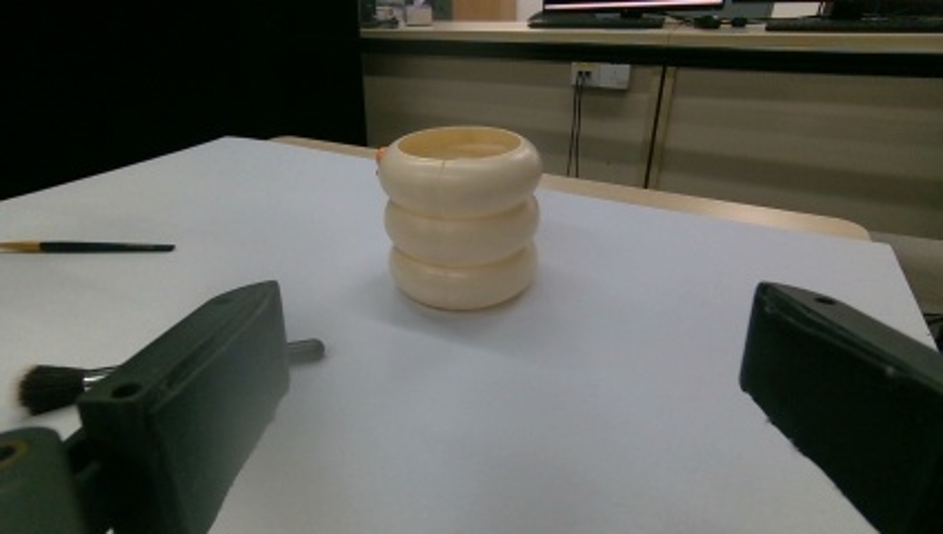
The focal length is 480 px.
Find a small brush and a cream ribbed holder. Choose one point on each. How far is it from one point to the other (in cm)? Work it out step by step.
Small brush: pixel (54, 383), depth ≈ 24.2 cm
Cream ribbed holder: pixel (459, 172), depth ≈ 26.6 cm
Gap across the image ≈ 23.2 cm
Depth gap = 26.6 − 24.2 = 2.4 cm
Total distance = √(gap across the image² + depth gap²) = √(23.2² + 2.4²) = 23.3 cm
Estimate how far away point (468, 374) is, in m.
0.262
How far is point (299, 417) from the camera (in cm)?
23.8
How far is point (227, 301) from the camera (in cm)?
7.8
